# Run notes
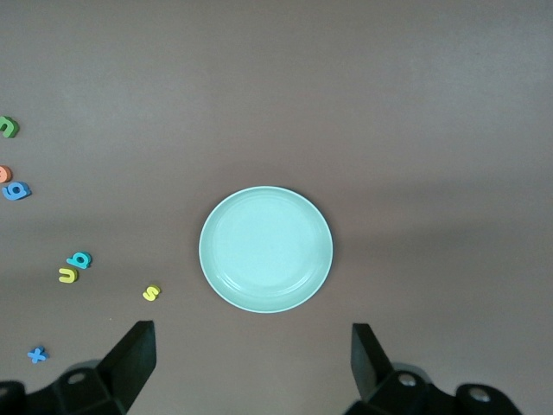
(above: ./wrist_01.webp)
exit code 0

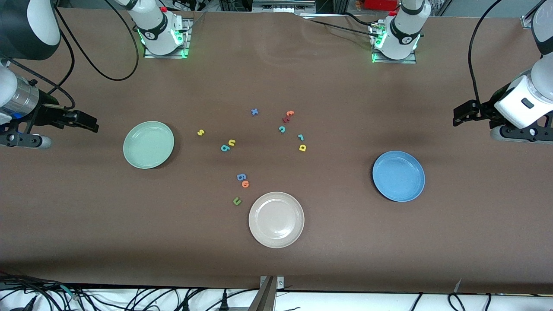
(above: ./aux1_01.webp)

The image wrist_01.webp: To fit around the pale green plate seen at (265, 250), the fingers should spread one hundred ninety-eight millimetres.
